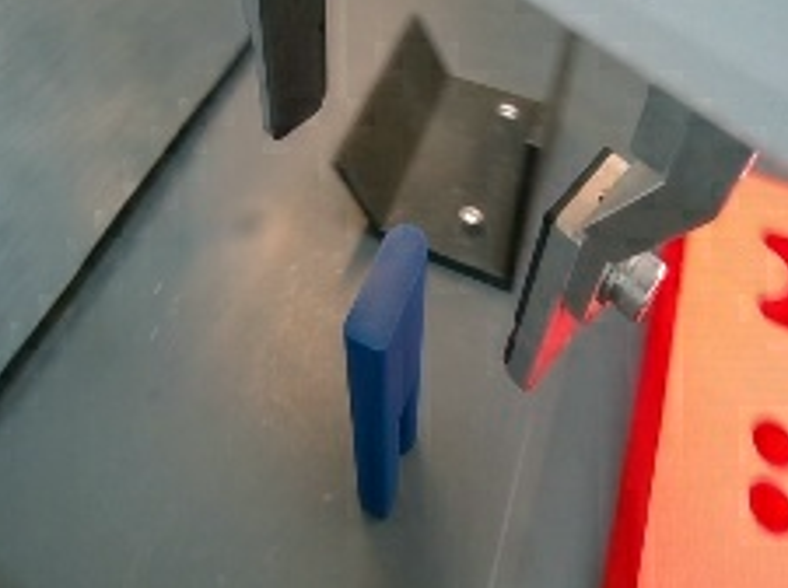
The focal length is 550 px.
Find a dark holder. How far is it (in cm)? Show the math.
Pixel: (446, 155)
Opposite edges: (366, 109), (523, 194)
Size in pixels = sqrt((523 - 366)^2 + (194 - 109)^2) = 179 px
Physical size ≈ 9.9 cm
Depth = focal length * physical size / size in pixels = 550 * 9.9 / 179 = 30.4 cm
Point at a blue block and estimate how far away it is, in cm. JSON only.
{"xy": [386, 327], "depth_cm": 16.6}
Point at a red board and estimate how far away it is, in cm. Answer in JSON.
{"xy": [716, 561], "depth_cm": 17.9}
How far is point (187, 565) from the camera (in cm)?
23.8
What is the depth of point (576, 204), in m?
0.104
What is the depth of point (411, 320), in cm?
18.4
